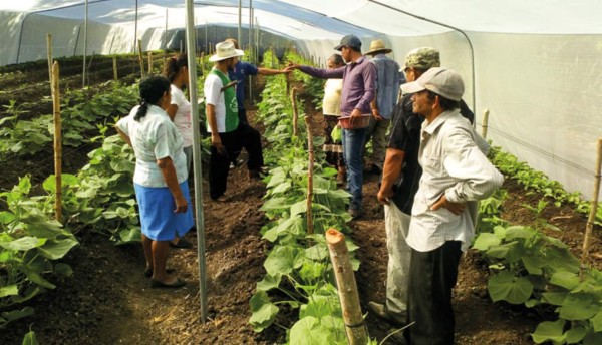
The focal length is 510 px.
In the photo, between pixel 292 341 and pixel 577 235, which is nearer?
pixel 292 341

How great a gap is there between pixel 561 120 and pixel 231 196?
3641 millimetres

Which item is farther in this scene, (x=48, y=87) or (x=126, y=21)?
(x=126, y=21)

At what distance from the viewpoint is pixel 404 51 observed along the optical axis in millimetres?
10594

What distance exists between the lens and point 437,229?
8.17 ft

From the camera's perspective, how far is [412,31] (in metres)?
9.34

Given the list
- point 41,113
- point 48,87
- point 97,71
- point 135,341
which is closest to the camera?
point 135,341

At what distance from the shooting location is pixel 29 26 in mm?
15000

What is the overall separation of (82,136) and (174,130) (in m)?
4.18

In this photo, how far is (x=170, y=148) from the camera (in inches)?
128

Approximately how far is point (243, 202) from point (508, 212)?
8.89 ft

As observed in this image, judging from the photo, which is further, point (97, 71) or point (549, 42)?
point (97, 71)

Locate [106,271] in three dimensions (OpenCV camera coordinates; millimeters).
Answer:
(-1425, 725, 3734)

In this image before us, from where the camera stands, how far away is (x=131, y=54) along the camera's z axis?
21.3m

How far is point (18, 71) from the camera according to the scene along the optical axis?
13.6 m

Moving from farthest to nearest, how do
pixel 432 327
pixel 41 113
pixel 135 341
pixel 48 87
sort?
pixel 48 87
pixel 41 113
pixel 135 341
pixel 432 327

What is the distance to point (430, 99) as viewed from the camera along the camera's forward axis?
243 centimetres

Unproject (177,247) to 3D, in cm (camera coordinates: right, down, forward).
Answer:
(-107, 65, 441)

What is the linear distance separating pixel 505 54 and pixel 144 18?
15.7m

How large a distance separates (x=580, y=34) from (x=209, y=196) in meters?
4.16

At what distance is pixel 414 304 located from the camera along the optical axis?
2625 millimetres

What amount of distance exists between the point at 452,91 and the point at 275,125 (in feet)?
18.4

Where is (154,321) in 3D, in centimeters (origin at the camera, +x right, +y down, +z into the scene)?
(-96, 98, 334)
